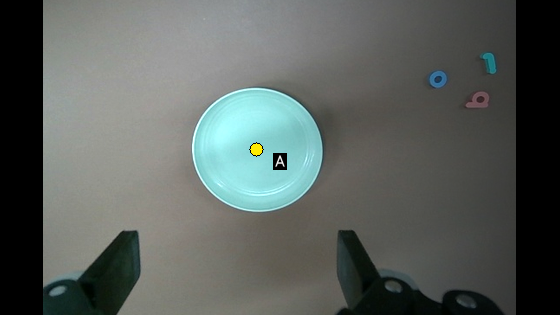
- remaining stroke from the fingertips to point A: 14.1 inches
